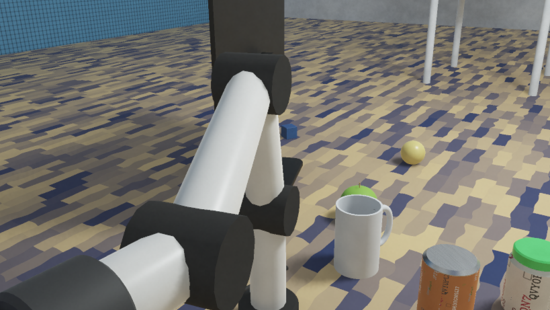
<question>How far away from the viewer does the ball near column 412, row 152 sit?
[A] 799 millimeters
[B] 1156 millimeters
[C] 1672 millimeters</question>
<answer>B</answer>
<question>From this vantage point, how far off is the block near column 289, row 131?
[A] 3308 millimeters
[B] 2120 millimeters
[C] 5163 millimeters
[D] 1358 millimeters</question>
<answer>D</answer>
<question>Is the mug near column 359, row 235 in excess of 300 millimeters from the lens?
[A] Yes
[B] No</question>
<answer>A</answer>
